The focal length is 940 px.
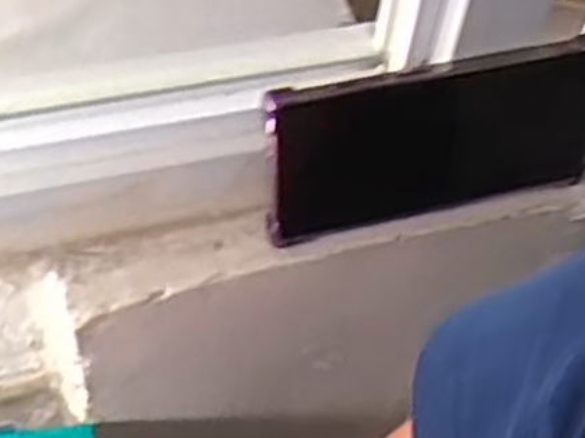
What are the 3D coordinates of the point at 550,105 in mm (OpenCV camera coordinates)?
(125, -54, 466)

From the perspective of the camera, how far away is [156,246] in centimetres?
46.1

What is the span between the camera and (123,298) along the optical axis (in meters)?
0.445

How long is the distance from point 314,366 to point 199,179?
0.521 feet

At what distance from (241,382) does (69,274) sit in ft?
0.452

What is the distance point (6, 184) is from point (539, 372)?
27.2 centimetres

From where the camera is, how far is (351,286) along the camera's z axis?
1.646 feet

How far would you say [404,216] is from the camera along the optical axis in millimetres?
480

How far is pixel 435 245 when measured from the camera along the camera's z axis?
0.494 m

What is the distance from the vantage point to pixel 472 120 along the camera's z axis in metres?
0.459

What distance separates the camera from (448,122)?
0.456 metres

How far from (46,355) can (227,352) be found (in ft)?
0.327

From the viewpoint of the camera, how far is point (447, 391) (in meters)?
0.275

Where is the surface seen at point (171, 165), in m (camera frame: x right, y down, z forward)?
(-0.057, -0.024, 0.443)

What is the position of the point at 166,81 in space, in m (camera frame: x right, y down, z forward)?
(-0.061, -0.065, 0.459)

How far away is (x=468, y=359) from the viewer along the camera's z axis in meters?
0.271
